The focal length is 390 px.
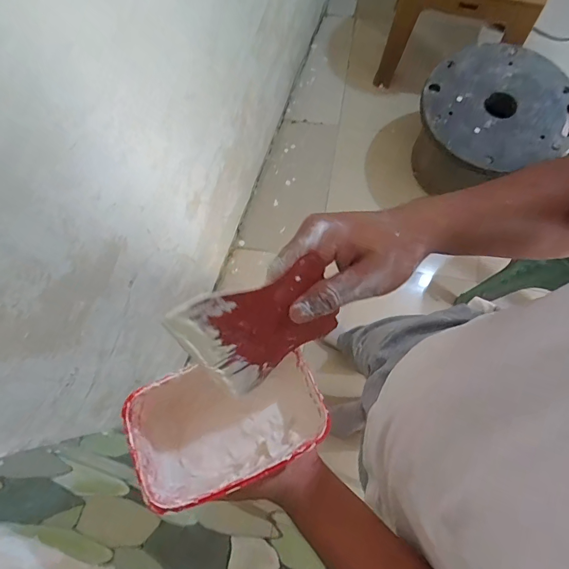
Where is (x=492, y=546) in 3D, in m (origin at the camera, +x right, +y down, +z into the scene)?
(0.127, 0.160, 0.240)

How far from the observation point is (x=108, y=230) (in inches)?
28.42

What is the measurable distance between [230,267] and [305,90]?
2.874 feet

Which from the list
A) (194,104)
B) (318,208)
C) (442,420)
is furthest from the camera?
(318,208)

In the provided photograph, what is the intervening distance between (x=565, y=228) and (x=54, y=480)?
76.0 centimetres

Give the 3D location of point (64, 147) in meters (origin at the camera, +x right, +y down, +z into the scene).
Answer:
(-0.322, -0.201, 0.577)

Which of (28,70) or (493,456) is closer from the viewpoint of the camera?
(493,456)

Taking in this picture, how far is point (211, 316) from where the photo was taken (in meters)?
0.25

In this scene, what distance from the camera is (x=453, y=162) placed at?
51.83 inches

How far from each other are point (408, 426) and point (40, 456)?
656mm

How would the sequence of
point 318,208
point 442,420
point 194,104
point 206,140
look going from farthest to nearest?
1. point 318,208
2. point 206,140
3. point 194,104
4. point 442,420

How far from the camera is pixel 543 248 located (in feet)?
1.18

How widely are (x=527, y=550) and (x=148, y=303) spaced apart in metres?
0.90

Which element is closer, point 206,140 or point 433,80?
point 206,140

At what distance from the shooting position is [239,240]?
1574 mm

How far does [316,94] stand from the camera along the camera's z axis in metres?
1.78

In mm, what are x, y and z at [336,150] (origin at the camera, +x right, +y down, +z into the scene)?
(223, -570, 1681)

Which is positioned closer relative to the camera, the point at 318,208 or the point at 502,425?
the point at 502,425

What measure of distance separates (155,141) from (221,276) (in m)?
0.75

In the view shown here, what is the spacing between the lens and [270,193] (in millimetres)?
1639

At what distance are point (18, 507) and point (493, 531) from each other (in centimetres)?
55.9

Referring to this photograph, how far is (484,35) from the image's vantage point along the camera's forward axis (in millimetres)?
1769

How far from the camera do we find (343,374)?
1.46m
